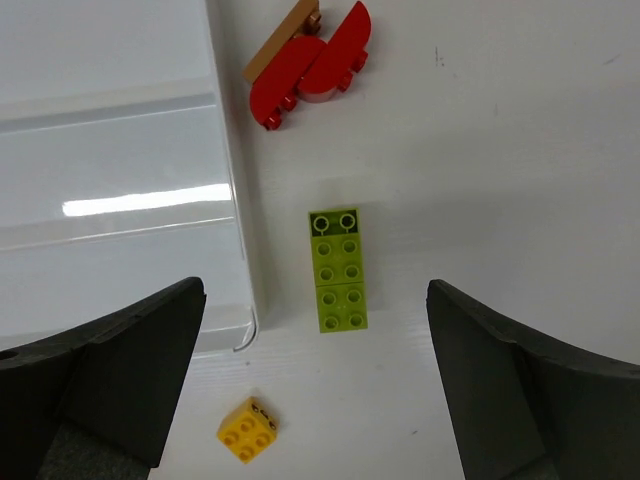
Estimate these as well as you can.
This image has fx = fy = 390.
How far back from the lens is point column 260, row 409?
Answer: Approx. 29.5cm
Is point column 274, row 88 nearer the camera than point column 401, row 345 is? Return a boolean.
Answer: True
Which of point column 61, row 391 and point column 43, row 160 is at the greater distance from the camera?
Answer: Point column 43, row 160
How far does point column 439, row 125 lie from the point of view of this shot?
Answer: Approx. 27.1cm
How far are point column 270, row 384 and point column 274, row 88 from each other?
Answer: Approx. 20.9cm
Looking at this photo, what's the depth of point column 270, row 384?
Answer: Approx. 29.5cm
